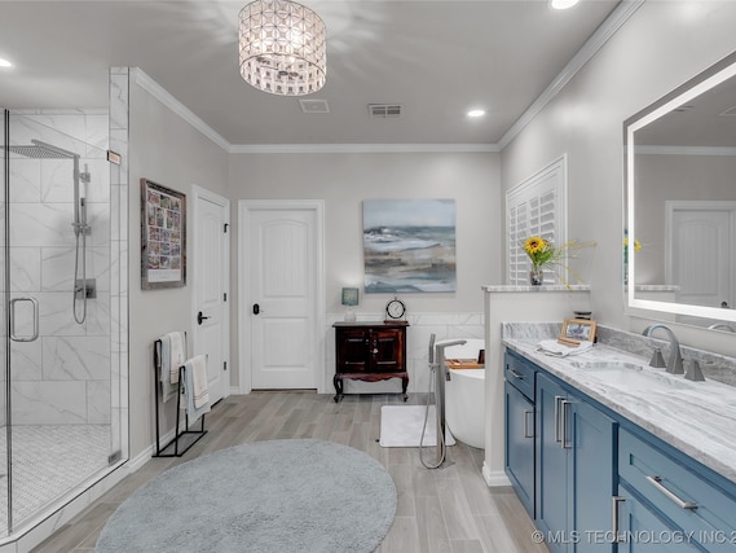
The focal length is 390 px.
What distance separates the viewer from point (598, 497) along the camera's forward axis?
1.41 m

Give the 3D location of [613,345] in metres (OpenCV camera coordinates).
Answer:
(1.33, 0.37, 2.17)

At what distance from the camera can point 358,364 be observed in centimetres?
412

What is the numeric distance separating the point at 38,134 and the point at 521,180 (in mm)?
3749

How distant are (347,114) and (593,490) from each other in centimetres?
325

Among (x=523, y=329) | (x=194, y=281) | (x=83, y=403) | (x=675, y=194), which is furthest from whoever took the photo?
(x=194, y=281)

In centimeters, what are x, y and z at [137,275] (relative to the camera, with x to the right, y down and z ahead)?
(-166, -1, 275)

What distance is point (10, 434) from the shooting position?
2150 mm

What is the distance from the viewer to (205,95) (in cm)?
315

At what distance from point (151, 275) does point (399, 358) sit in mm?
2480

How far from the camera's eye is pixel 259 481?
2.52 m

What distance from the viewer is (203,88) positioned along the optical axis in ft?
9.98

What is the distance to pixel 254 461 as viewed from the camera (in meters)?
2.79

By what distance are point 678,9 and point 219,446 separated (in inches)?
150

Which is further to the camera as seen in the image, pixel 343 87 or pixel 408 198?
pixel 408 198

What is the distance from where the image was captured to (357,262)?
4455 mm

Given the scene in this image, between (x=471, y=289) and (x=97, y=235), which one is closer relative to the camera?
(x=97, y=235)

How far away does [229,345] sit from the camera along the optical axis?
436 cm

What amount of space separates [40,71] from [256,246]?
2.33 m

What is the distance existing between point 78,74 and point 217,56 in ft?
3.82

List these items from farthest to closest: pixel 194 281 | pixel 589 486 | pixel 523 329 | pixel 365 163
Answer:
pixel 365 163 → pixel 194 281 → pixel 523 329 → pixel 589 486

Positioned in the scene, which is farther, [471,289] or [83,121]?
[471,289]

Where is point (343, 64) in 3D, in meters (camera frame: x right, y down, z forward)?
(-0.17, -1.47, 2.70)
